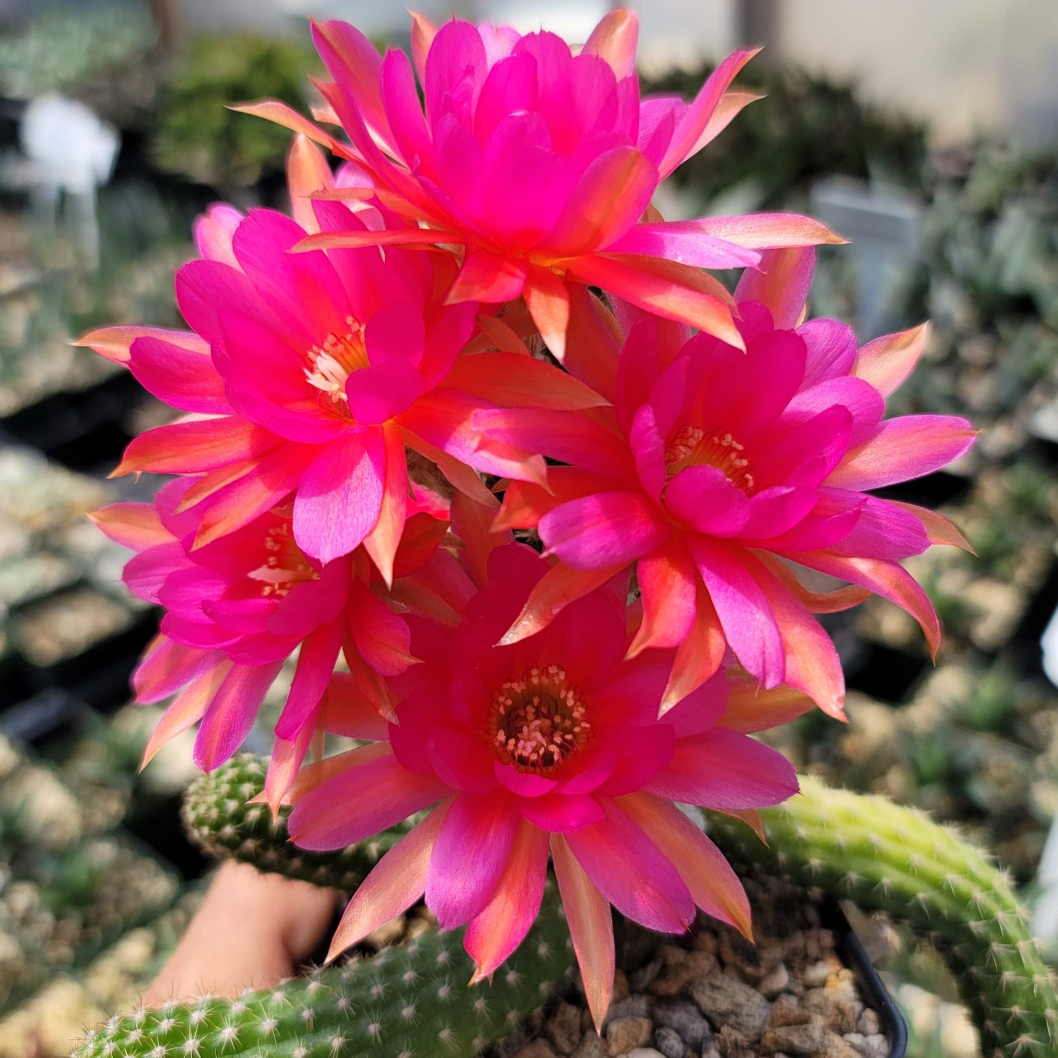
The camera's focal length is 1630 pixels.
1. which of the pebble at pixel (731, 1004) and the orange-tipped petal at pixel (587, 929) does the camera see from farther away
pebble
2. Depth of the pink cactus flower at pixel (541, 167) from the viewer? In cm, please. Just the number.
19.6
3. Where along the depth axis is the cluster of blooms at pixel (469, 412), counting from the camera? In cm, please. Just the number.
20.5
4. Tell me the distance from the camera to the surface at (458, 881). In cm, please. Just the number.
21.3
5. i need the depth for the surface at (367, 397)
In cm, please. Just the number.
19.8
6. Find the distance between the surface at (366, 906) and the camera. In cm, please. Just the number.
22.4
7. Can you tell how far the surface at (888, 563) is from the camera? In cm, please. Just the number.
21.3
